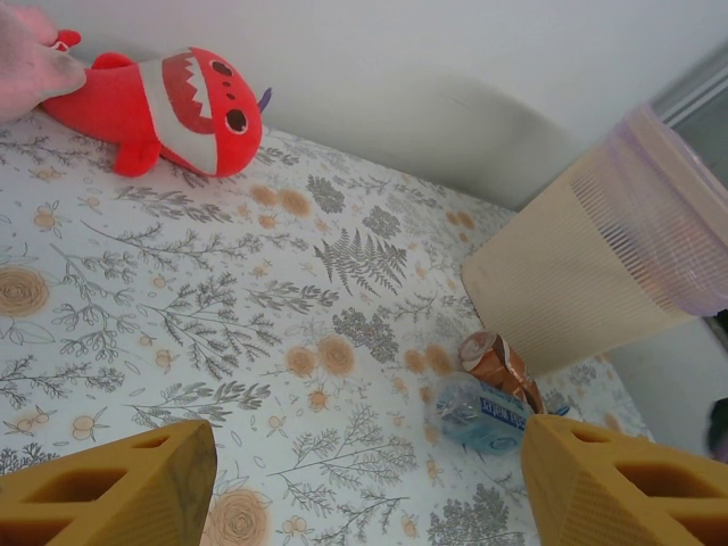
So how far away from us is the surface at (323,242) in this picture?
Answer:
roughly 52.2 centimetres
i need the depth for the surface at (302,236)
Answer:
roughly 50.6 centimetres
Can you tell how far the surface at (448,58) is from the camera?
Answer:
roughly 63.4 centimetres
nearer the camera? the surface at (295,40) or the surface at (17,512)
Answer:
the surface at (17,512)
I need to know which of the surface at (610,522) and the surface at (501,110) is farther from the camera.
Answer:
the surface at (501,110)
